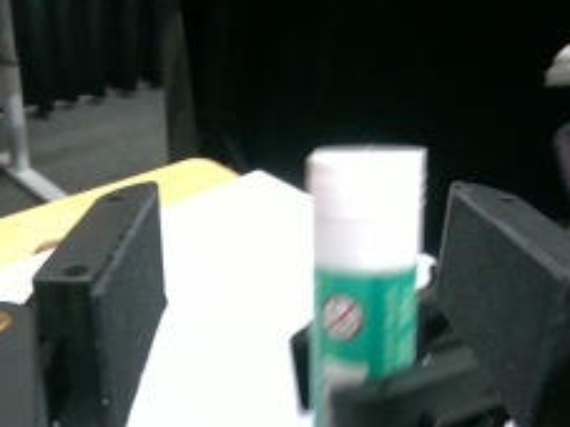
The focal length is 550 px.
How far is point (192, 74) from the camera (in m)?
1.475
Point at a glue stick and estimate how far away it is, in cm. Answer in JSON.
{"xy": [365, 179], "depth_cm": 11.3}
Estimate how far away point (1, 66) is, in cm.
164.8
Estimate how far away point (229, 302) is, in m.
0.432
